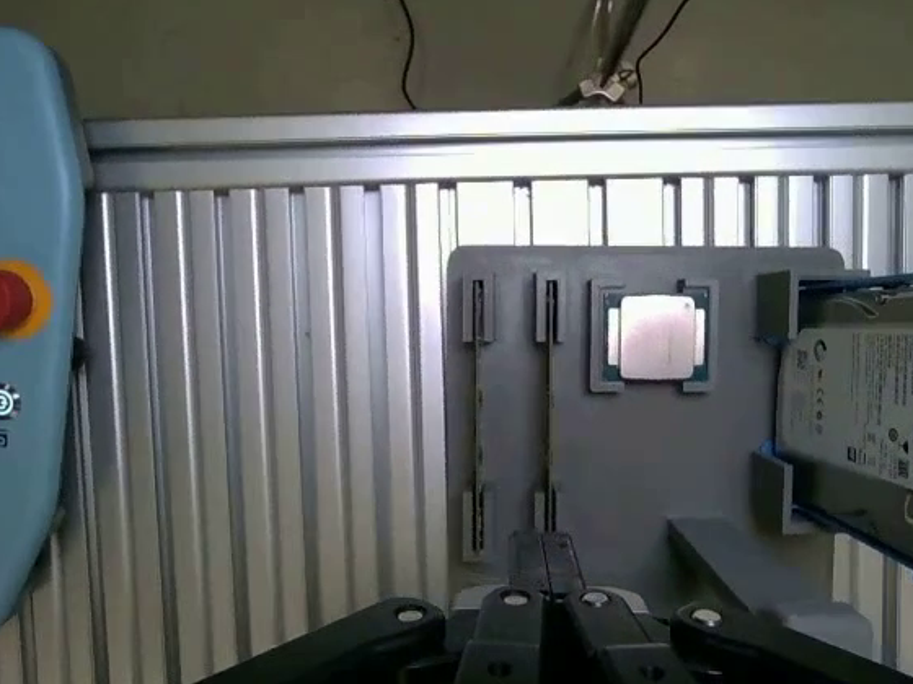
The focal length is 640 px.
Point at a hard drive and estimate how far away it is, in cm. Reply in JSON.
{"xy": [890, 381], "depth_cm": 24.2}
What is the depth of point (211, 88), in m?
1.17
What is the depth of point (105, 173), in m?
0.34
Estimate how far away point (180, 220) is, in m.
0.34
